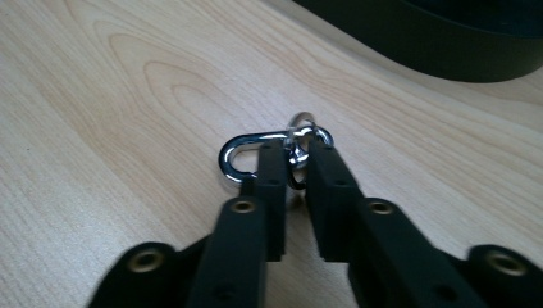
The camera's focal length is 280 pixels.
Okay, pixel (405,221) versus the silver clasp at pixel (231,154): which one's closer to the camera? pixel (405,221)
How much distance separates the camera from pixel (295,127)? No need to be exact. 11 centimetres
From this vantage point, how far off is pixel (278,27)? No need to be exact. 16 centimetres
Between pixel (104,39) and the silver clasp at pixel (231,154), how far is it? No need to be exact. 10 centimetres
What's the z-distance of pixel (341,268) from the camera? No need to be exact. 10 centimetres
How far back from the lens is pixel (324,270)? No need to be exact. 10 centimetres
